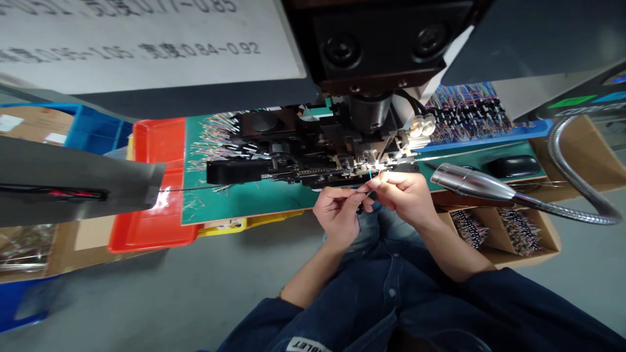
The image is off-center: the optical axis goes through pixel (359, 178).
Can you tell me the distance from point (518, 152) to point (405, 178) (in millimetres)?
349

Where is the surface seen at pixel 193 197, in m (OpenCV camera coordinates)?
(-0.372, 0.056, 0.346)

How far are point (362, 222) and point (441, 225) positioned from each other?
213 mm

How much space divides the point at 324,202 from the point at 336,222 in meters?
0.045

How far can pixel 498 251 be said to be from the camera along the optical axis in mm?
906

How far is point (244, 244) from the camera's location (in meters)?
1.070

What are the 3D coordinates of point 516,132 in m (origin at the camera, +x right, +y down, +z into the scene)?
(0.368, -0.141, 0.357)

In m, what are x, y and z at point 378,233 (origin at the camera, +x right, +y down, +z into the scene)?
(0.058, 0.211, 0.447)

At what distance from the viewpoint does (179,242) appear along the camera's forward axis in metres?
0.471

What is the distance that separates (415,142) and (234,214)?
40.3 cm

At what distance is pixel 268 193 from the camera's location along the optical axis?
1.115 ft

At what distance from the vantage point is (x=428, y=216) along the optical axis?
0.698 feet

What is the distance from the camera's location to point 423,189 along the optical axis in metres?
0.218

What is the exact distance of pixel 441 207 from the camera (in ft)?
2.778

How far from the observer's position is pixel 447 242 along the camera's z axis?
0.253 m

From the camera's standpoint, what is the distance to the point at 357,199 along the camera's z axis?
0.725 feet
